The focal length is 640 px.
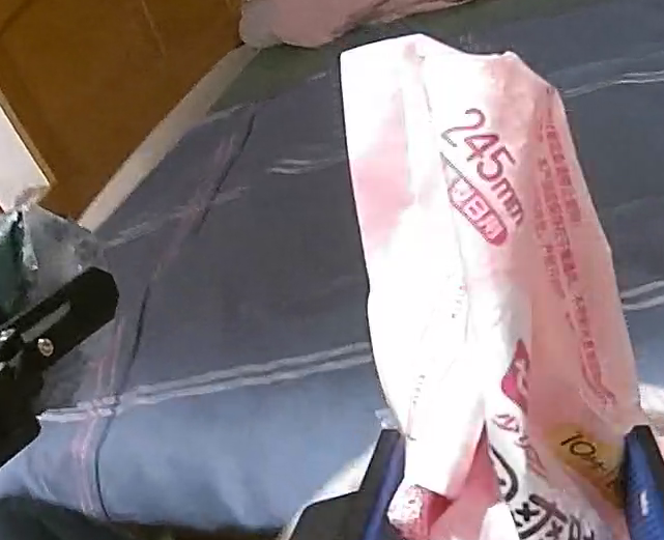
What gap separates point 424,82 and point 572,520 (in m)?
0.086

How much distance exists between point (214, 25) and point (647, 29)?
2.883 feet

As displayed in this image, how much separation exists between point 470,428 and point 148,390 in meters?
0.496

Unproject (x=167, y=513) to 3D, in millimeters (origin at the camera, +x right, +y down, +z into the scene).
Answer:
(-139, 184, 465)

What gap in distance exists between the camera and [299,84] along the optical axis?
0.985m

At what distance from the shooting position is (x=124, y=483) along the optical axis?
0.496m

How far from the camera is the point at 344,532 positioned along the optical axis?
9.1 centimetres

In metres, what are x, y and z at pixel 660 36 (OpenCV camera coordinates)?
(0.358, -0.274, 0.622)

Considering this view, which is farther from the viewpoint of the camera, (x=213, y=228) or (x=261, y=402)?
(x=213, y=228)

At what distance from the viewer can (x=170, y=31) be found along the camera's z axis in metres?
1.123

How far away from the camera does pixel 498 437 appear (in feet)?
0.329

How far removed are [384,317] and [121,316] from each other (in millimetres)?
610

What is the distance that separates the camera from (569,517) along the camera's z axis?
0.106 m

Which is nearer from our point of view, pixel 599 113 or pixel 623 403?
pixel 623 403

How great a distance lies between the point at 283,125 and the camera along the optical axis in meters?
0.868

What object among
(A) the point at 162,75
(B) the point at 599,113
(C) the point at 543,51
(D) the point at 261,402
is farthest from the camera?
(A) the point at 162,75

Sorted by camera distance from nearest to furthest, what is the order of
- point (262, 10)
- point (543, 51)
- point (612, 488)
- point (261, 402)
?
point (612, 488)
point (261, 402)
point (543, 51)
point (262, 10)

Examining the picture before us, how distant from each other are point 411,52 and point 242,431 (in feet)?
1.277

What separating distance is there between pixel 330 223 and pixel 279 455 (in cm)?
25.4

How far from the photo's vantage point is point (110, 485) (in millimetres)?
504

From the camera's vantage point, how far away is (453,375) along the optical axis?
10.7 centimetres

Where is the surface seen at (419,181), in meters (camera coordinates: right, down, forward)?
(0.015, -0.016, 0.114)

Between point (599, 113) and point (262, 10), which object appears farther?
point (262, 10)
